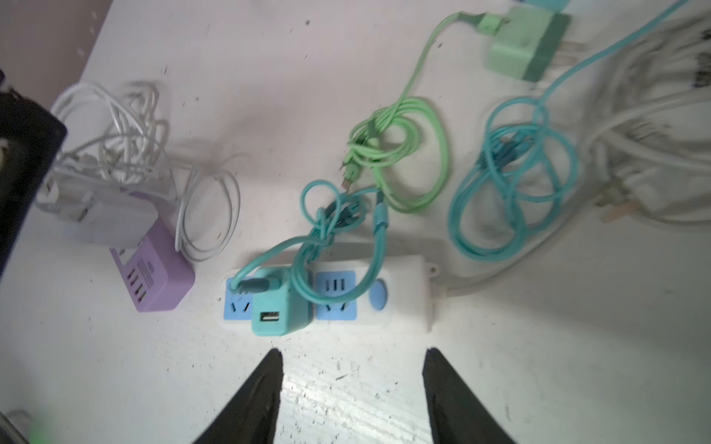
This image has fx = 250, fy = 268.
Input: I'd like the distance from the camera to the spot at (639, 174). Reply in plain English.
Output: I'd say 14.7 cm.
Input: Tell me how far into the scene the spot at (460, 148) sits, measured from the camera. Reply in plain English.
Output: Looks like 21.7 cm.
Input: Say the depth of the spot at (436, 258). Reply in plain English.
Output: That's 20.5 cm.
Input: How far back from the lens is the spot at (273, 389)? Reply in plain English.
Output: The spot at (273, 389) sits about 8.3 cm away.
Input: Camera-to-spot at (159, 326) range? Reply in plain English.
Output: 27.8 cm.
